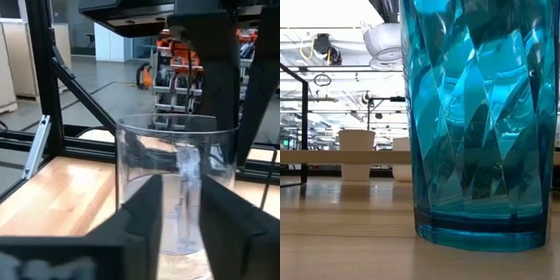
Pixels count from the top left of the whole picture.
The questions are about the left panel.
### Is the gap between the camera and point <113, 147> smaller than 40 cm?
no

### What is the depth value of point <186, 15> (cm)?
12.3 cm

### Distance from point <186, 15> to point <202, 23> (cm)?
0.9 cm

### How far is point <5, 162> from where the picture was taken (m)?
2.228 m

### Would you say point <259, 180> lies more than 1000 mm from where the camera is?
no

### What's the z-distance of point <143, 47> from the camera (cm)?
511.6 cm

